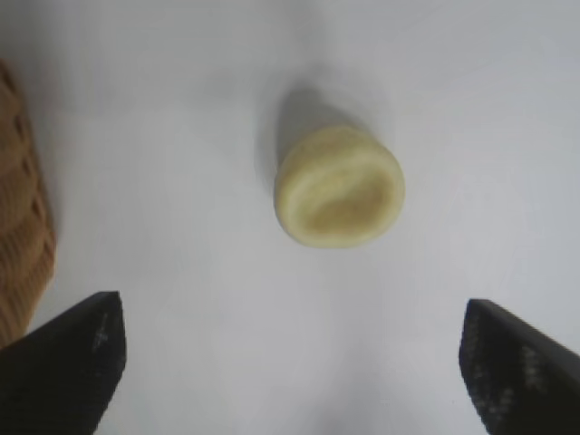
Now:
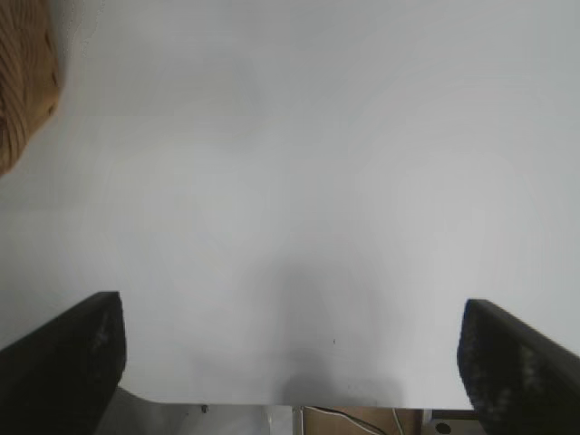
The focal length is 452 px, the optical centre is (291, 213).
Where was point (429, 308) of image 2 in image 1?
out of view
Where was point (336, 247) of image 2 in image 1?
[385, 409]
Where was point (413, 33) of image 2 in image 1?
[504, 207]
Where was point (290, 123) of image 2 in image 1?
[341, 290]
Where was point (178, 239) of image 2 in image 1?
[205, 393]
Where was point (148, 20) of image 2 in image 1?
[173, 182]
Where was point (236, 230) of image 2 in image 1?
[272, 388]
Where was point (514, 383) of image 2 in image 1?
on the gripper
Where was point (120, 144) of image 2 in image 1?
[139, 304]
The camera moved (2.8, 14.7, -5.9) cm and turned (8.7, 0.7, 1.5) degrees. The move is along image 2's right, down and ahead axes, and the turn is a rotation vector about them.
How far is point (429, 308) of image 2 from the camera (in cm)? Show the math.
Match in image 1: out of view, so can't triangulate
Depth by eye ≈ 34.9 cm
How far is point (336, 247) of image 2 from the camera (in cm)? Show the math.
Match in image 1: (385, 409)
Lens distortion: small
Without the rotation = (385, 409) rotated by (-8.7, -0.7, -1.5) degrees = (393, 494)
Shift in y = 494 - 247 = 247 px
Pixels from centre = 494 - 213 = 281 px
Depth = (focal length · move down - pixels from centre · move ahead) / shift = (452 · 14.7 - 281 · (-5.9)) / 247 = (6644.4 - (-1657.9)) / 247 = 8302.3 / 247 = 33.6 cm
